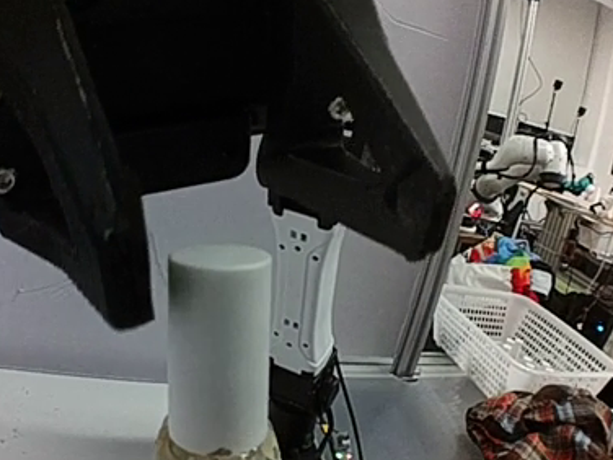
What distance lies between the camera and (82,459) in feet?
1.850

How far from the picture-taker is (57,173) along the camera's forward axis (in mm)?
76

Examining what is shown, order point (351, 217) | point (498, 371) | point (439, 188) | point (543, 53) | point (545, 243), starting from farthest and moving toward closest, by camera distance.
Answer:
point (543, 53)
point (545, 243)
point (498, 371)
point (351, 217)
point (439, 188)

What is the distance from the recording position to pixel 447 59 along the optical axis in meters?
0.765

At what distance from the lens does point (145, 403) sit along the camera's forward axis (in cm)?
69.7

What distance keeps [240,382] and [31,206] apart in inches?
2.57

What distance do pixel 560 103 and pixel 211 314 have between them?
5.727 meters

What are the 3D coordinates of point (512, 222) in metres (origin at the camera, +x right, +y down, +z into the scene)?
(1.110, -0.041, 2.854)

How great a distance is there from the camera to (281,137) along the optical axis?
0.146m

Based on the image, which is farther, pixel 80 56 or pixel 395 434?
pixel 395 434

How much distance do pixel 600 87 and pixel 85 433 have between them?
5817mm

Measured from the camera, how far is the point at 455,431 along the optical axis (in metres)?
0.774

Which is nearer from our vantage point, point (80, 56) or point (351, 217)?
point (80, 56)

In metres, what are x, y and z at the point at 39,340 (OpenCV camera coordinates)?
(-0.377, 0.159, 0.717)

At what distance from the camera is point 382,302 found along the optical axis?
872 mm

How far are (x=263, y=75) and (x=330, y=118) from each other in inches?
0.96

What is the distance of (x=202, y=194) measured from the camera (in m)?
0.717

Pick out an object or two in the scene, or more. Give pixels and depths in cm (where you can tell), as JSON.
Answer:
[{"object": "white cap", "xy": [219, 348], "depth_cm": 7.6}, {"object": "white basket", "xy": [509, 333]}]
